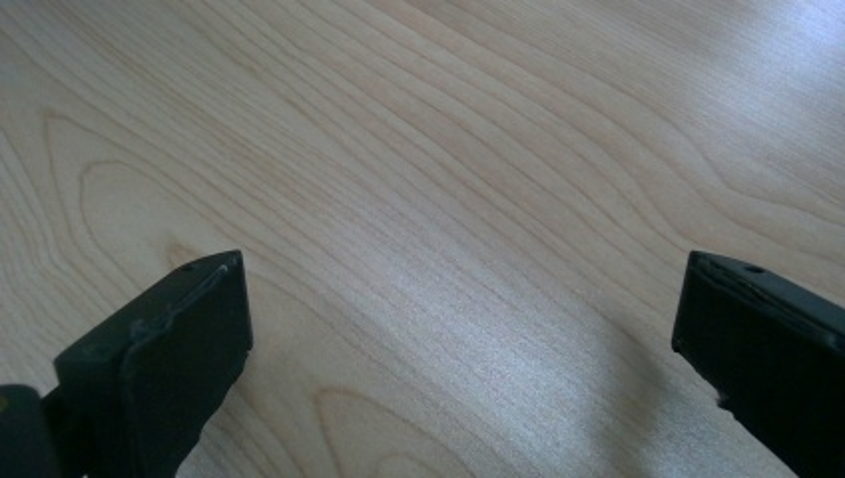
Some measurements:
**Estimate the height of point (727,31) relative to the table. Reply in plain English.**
Its height is 0.0 in.

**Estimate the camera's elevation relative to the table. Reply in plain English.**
The camera is at 4.1 in.

